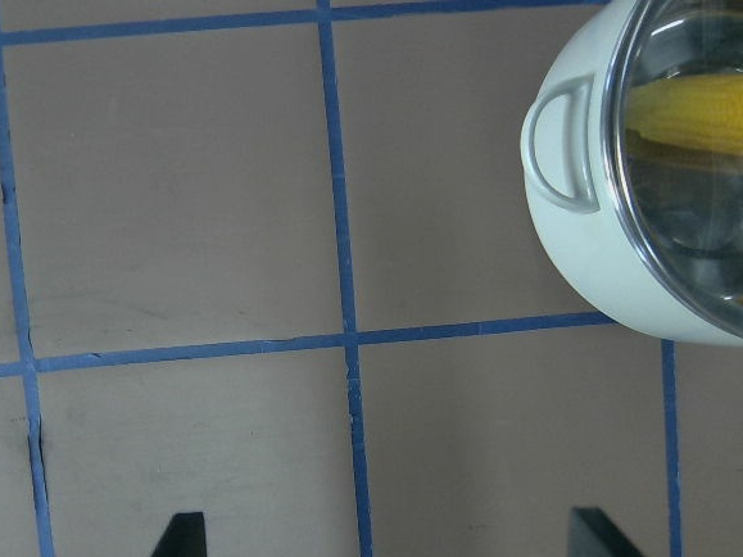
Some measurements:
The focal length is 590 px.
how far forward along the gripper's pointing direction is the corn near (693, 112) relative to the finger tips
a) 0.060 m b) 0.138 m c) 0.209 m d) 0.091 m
c) 0.209 m
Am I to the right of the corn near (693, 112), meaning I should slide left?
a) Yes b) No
b) No
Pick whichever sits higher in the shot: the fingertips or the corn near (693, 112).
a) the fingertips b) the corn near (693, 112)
b) the corn near (693, 112)
